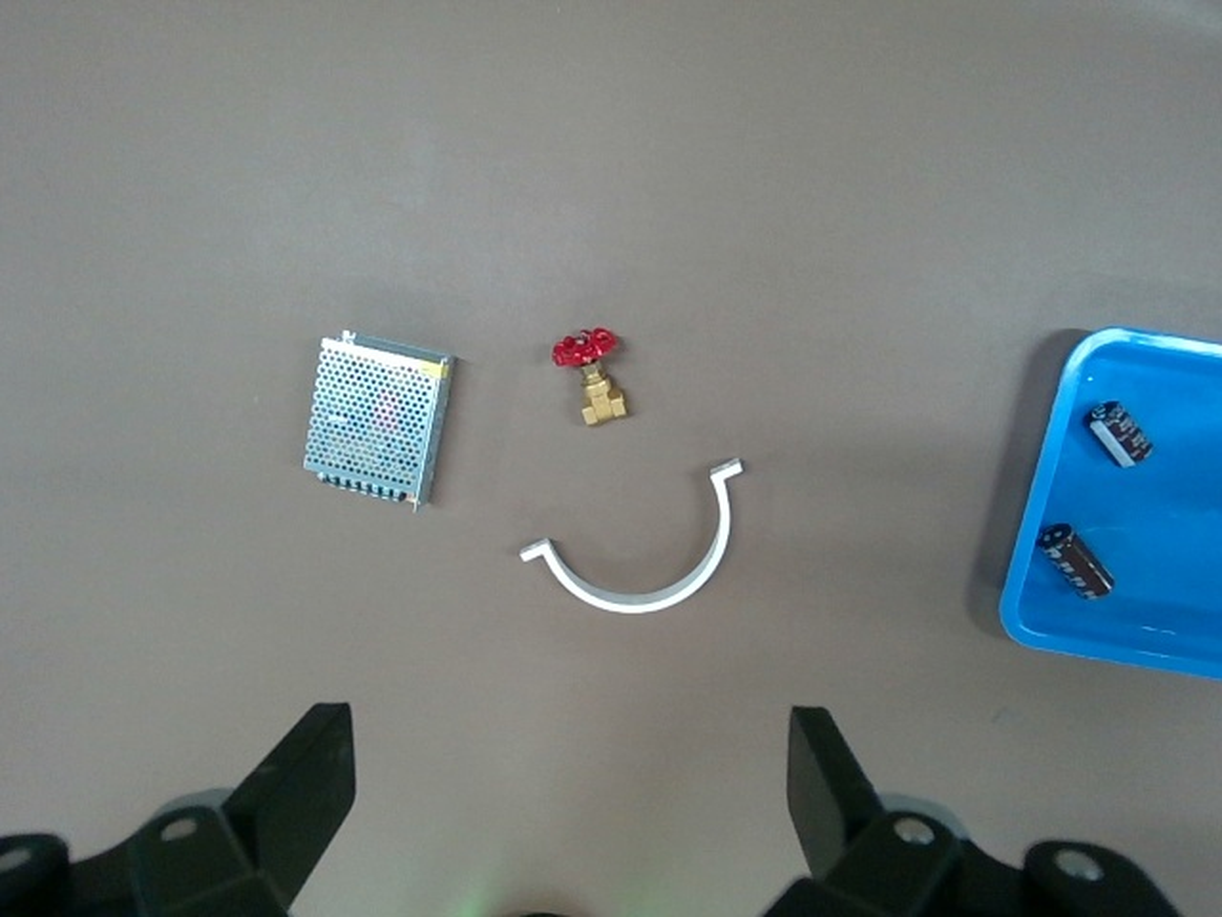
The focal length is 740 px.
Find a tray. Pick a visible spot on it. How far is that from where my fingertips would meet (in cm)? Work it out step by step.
Where the fingertips would meet: pixel (570, 746), depth ≈ 16.4 cm
Tray: pixel (1148, 516), depth ≈ 60.9 cm
Ahead = object depth - fingertip depth = 60.9 - 16.4 = 44.5 cm
Right of the fingertips ≈ 45.1 cm
Down from the fingertips ≈ -2.1 cm
Straight-line distance = √(ahead² + right² + down²) = √(44.5² + 45.1² + (-2.1)²) = 63.4 cm
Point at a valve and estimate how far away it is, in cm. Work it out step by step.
Pixel: (583, 352)
Edge pixels: (580, 333), (608, 419)
Apparent span = √((608 - 580)² + (419 - 333)²) = 90 px
Physical span ≈ 7.2 cm
Depth = focal length × physical span / apparent span = 740 × 7.2 / 90 = 59.2 cm
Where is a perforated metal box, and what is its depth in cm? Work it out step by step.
Pixel: (379, 390)
Edge pixels: (361, 492), (390, 342)
Apparent span = √((390 - 361)² + (492 - 342)²) = 153 px
Physical span ≈ 12.7 cm
Depth = focal length × physical span / apparent span = 740 × 12.7 / 153 = 61.4 cm
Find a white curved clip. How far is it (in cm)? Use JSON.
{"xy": [625, 602], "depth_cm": 63.1}
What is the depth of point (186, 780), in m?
0.703
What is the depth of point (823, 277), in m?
0.592
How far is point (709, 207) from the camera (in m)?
0.587
